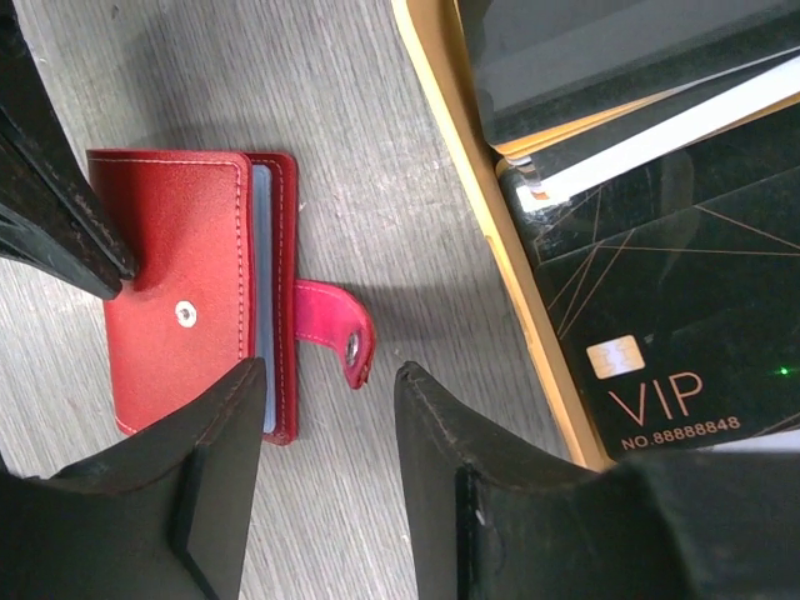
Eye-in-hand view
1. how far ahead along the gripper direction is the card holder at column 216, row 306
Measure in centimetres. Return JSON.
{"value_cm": 2.7}
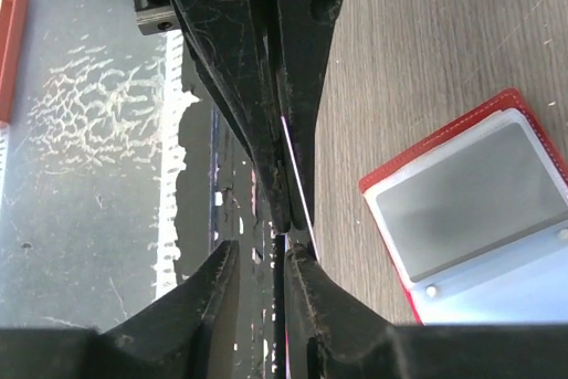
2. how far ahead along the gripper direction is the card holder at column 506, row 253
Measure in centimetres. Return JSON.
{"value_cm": 4.7}
